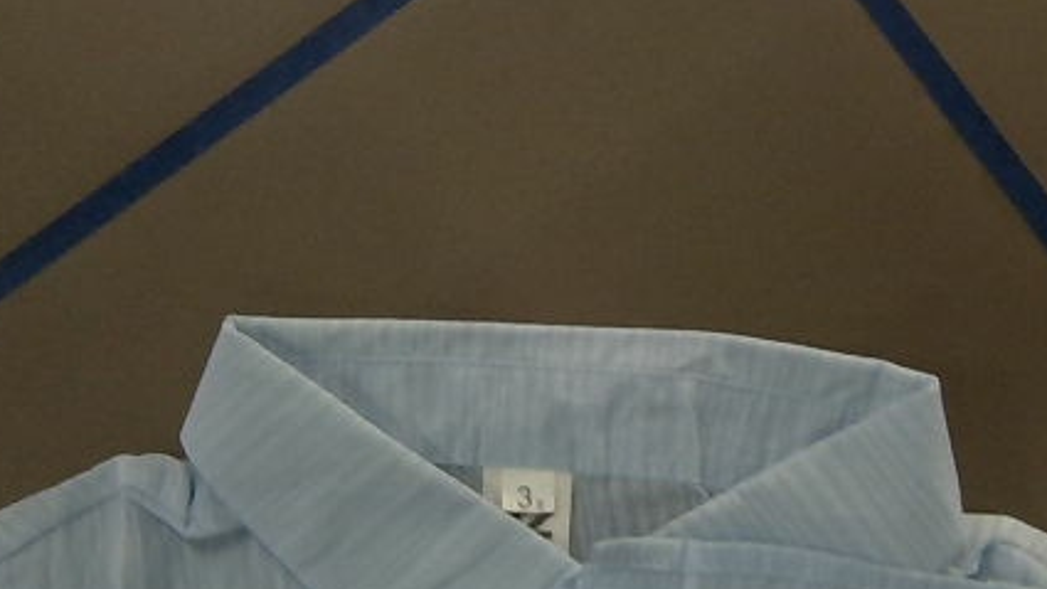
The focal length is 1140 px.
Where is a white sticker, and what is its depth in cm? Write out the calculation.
Pixel: (535, 494)
Edges: (499, 507), (570, 510)
Span in the image = sqrt((570 - 499)^2 + (510 - 507)^2) = 71 px
True span ≈ 2.0 cm
Depth = focal length * true span / span in the image = 1140 * 2.0 / 71 = 32.1 cm
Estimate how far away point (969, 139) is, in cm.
32.5
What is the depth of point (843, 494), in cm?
30.7
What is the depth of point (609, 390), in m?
0.319
